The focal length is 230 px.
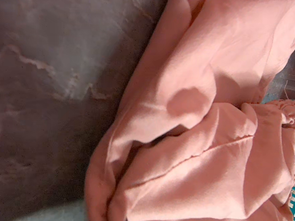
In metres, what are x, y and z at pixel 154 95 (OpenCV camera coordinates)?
(0.002, -0.006, 0.099)

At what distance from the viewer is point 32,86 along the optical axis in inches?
2.71

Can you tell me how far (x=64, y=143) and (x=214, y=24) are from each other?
8.5 cm

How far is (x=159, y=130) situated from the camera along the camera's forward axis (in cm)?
10.6

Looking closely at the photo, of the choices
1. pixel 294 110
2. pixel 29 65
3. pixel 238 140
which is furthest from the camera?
pixel 294 110

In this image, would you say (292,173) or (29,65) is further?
(292,173)

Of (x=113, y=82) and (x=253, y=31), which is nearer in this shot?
(x=113, y=82)

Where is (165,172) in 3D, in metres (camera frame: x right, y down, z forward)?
(0.007, 0.025, 0.106)

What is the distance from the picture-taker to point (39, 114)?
74mm

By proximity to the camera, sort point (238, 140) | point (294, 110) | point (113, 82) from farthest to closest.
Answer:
point (294, 110)
point (238, 140)
point (113, 82)

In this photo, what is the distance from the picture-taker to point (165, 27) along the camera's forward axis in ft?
0.355

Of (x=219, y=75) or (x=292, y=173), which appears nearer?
(x=219, y=75)

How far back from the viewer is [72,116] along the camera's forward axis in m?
0.086

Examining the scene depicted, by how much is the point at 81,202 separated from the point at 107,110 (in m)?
0.042

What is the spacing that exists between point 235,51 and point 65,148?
0.371 ft

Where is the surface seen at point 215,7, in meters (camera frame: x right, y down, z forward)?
(0.031, -0.046, 0.112)

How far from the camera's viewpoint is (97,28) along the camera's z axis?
8.3 cm

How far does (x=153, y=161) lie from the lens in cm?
10.3

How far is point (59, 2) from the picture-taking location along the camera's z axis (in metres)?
0.068

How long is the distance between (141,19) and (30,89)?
0.059m

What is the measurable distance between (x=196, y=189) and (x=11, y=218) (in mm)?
85

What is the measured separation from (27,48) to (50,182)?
0.050 meters

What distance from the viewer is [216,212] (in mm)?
135
